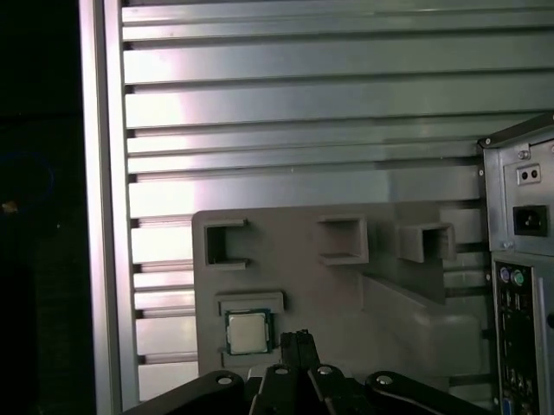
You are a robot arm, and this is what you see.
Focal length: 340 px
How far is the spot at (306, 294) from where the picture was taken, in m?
Roughly 0.30 metres.
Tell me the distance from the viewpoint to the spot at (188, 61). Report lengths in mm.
Roughly 306 millimetres.
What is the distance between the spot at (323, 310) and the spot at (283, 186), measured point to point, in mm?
Roughly 114 millimetres.
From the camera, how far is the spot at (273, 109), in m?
Roughly 0.31 metres.
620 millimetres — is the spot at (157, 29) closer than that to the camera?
Yep.
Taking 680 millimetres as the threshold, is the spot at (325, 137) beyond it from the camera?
Nope.
